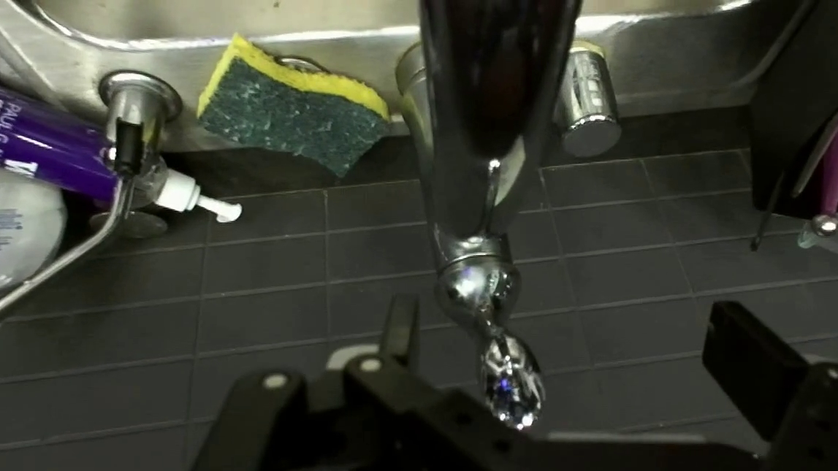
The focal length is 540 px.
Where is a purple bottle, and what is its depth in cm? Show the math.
Position in the image: (53, 147)
Edges: (43, 180), (66, 113)
Size in pixels = sqrt((66 - 43)^2 + (180 - 113)^2) = 71 px
True size: about 4.6 cm
Distance = focal length * true size / size in pixels = 540 * 4.6 / 71 = 35.0 cm
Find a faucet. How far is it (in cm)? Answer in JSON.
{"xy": [137, 99], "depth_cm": 34.6}
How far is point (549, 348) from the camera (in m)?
0.427
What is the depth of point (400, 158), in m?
0.473
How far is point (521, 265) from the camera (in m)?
0.464
